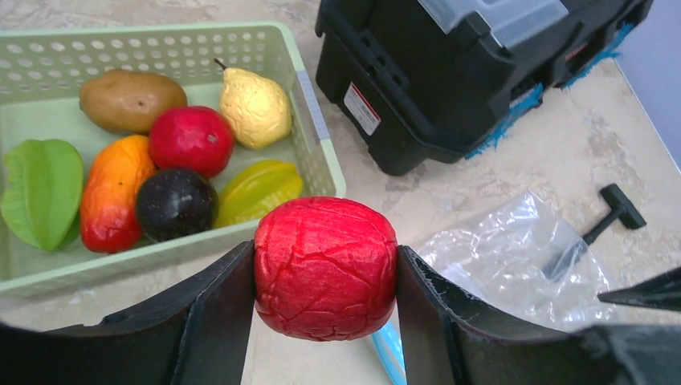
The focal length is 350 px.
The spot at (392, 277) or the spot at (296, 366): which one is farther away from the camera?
The spot at (296, 366).

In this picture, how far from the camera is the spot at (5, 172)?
About 31.3cm.

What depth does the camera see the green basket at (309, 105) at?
About 33.4cm.

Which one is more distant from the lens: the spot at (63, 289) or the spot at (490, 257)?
The spot at (490, 257).

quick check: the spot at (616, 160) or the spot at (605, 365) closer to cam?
The spot at (605, 365).

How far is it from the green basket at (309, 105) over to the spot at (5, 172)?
About 28.4cm.

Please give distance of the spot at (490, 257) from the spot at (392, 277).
About 33.9cm.

